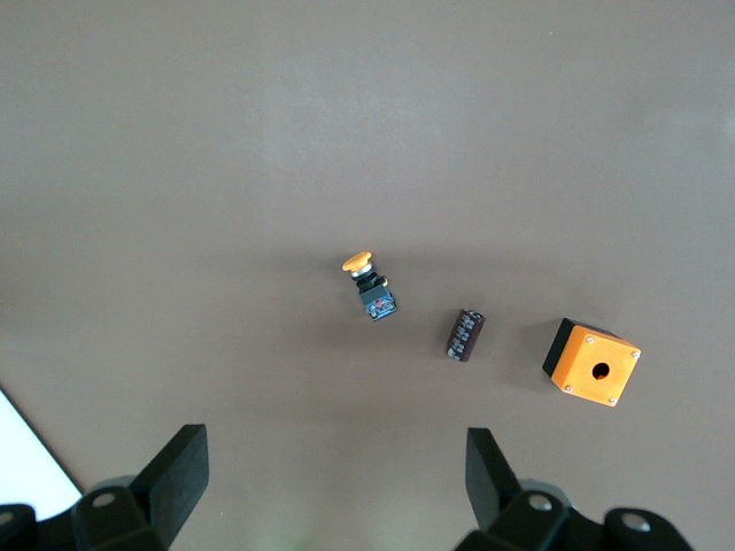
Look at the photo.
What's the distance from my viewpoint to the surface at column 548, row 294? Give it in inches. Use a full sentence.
Seen from the camera, the surface at column 548, row 294 lies at a depth of 22.3 in.
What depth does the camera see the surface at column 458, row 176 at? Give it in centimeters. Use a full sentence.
From the lens, the surface at column 458, row 176 is about 53.4 cm away.
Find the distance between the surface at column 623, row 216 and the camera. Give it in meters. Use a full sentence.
The z-distance from the camera to the surface at column 623, row 216 is 0.545 m.
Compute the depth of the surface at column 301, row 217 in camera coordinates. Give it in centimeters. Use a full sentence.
The surface at column 301, row 217 lies at roughly 54.5 cm from the camera.
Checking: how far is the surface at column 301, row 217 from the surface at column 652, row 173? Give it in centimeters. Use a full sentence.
The surface at column 301, row 217 and the surface at column 652, row 173 are 43.0 cm apart.
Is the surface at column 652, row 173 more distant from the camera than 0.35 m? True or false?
True
